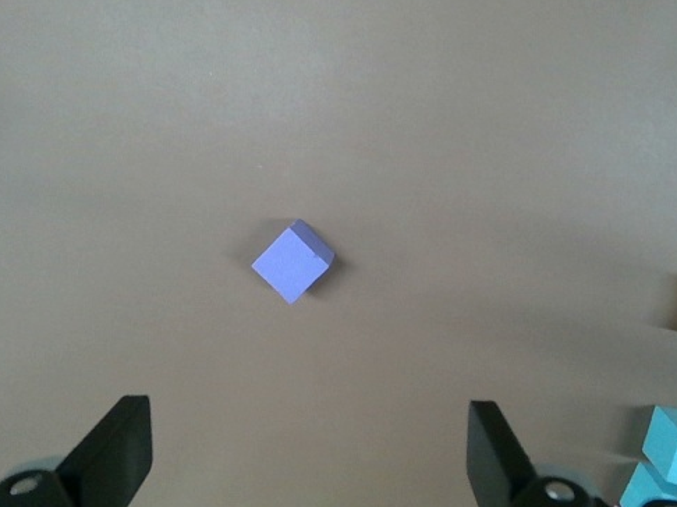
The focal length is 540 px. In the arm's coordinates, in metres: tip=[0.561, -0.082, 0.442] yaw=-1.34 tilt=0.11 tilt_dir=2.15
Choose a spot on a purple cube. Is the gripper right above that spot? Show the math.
Purple cube: pixel (298, 256)
Spot straight below the gripper: (376, 229)
Offset right in the image ≈ -0.079 m
Offset up in the image ≈ -0.021 m
Image right, in the arm's axes = (cos(yaw), sin(yaw)) = (cos(-1.34), sin(-1.34)) = (0.229, -0.973)
Image up, in the arm's axes = (-sin(yaw), cos(yaw)) = (0.973, 0.229)
Move = offset right · image right + offset up · image up = -0.079 · (0.229, -0.973) + (-0.021) · (0.973, 0.229) = (-0.039, 0.072) m
Goal = tip + move = (0.561, -0.082) + (-0.039, 0.072) = (0.522, -0.010) m
Length of the move = √((-0.039)² + 0.072²) = 0.082 m
Lined up (within 0.02 m)? 0.082 ≥ 0.02, so no
